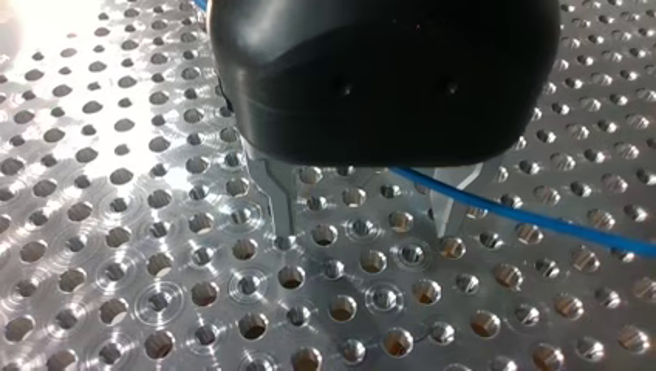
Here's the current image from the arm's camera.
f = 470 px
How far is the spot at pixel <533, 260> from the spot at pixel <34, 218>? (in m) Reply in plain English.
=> About 0.178 meters.
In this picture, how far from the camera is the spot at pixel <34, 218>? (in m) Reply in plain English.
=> It's 0.172 meters away.
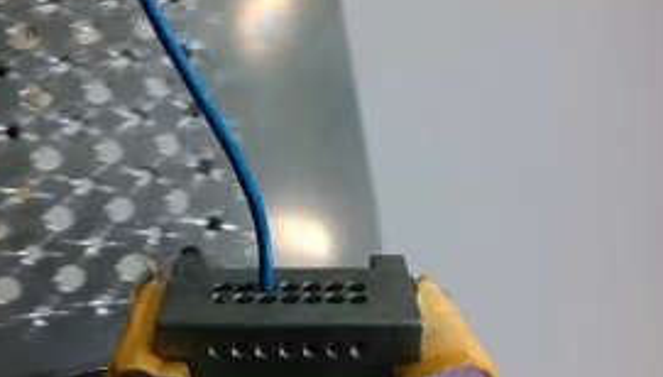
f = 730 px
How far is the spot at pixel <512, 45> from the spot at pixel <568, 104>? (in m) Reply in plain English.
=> About 0.034 meters.
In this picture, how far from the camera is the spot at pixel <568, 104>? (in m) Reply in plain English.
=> It's 0.306 meters away.
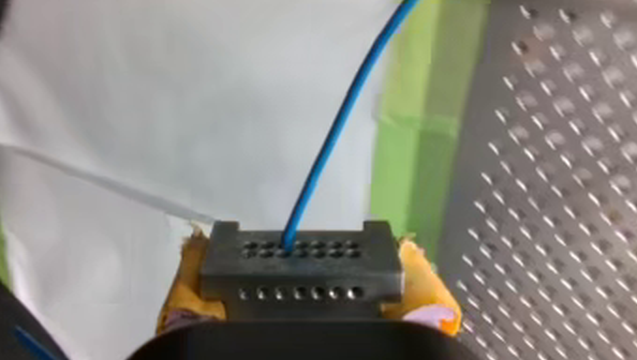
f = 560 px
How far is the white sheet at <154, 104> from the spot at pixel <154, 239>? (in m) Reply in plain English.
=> About 0.122 meters.
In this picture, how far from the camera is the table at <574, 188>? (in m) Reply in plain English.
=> It's 0.338 meters away.
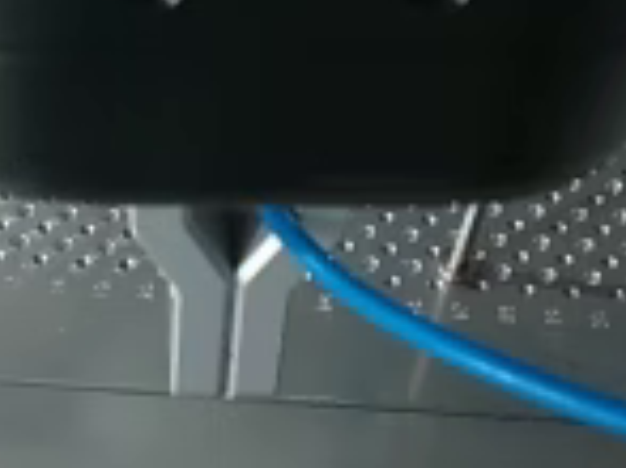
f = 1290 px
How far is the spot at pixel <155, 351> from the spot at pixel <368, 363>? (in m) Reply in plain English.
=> About 0.091 meters.
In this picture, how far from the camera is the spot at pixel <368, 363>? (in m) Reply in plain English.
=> It's 0.559 meters away.
